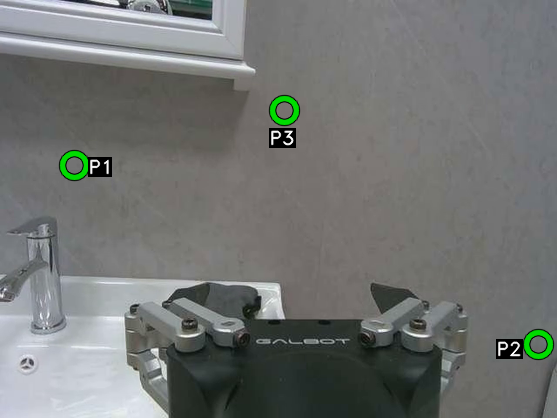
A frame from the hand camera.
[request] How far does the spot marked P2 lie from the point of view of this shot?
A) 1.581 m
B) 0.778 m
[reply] B
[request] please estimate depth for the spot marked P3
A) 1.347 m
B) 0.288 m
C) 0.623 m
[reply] C
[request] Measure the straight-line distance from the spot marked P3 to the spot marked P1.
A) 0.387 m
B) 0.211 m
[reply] A
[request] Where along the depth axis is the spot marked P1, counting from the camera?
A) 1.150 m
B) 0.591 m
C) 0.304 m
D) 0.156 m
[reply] B
